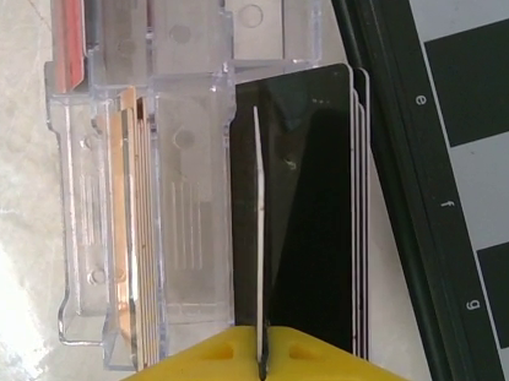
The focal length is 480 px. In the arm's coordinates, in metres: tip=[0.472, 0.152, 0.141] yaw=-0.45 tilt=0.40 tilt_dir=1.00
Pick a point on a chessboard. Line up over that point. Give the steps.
Chessboard: at (507, 124)
Going straight down, the gripper lands at: (249, 253)
Offset right in the image ≈ 0.095 m
Offset up in the image ≈ 0.048 m
Image right, in the arm's axes = (cos(yaw), sin(yaw)) = (cos(-0.45), sin(-0.45)) = (0.900, -0.435)
Image up, in the arm's axes = (-sin(yaw), cos(yaw)) = (0.435, 0.900)
Move = offset right · image right + offset up · image up = 0.095 · (0.900, -0.435) + 0.048 · (0.435, 0.900) = (0.106, 0.002) m
Goal = tip + move = (0.472, 0.152) + (0.106, 0.002) = (0.578, 0.154) m
Distance to move = √(0.106² + 0.002²) = 0.106 m
Lined up already (within 0.02 m)? 0.106 ≥ 0.02, so no
